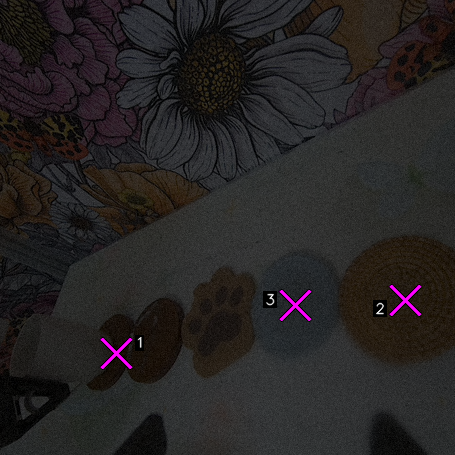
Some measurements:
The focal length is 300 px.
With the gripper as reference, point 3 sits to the right.
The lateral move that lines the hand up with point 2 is 11.9 centimetres right.
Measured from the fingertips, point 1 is 42.8 centimetres away.
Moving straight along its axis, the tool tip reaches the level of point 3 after 19.5 centimetres.
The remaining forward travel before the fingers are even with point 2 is 14.7 centimetres.
